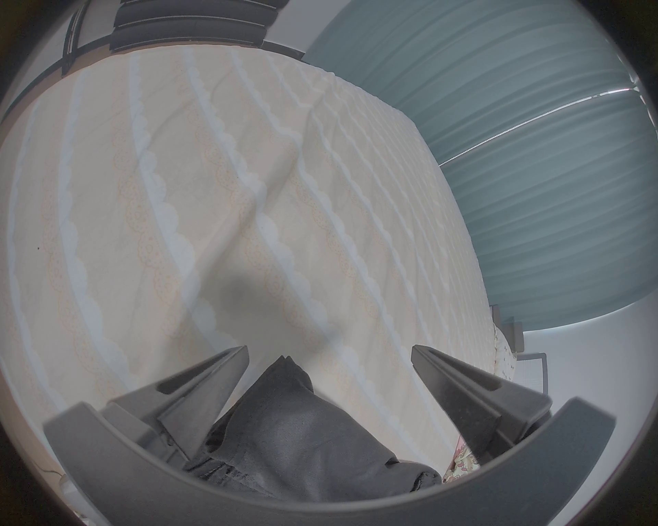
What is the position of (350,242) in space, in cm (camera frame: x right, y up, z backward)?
(2.5, 2.3, -20.5)

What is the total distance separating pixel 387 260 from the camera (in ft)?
0.80

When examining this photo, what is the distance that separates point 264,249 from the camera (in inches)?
5.58

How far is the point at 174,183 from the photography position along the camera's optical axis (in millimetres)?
105

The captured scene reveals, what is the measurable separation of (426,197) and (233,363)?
54.4 centimetres

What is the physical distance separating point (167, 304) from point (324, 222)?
0.16 m

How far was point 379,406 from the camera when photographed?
177 mm

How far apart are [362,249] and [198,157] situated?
0.20 metres

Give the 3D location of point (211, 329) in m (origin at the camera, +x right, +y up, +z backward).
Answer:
(-0.080, -0.046, -0.104)

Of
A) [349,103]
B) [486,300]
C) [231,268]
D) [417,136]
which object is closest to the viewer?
[231,268]

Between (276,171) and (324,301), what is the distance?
135 mm

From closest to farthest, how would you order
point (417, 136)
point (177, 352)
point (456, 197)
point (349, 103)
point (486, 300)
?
point (177, 352) → point (349, 103) → point (417, 136) → point (486, 300) → point (456, 197)

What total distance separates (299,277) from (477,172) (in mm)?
1489

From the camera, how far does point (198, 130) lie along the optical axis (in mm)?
123

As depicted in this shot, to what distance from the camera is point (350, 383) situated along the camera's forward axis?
16.1cm

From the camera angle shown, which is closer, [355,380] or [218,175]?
[218,175]

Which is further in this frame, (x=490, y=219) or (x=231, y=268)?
(x=490, y=219)

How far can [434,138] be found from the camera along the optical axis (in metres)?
1.02

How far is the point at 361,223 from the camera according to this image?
0.747ft

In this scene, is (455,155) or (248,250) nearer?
(248,250)

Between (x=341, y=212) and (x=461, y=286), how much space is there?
508 millimetres

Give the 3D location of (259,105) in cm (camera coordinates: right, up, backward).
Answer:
(-9.0, 20.5, -17.6)

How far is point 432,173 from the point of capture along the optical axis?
2.045 feet
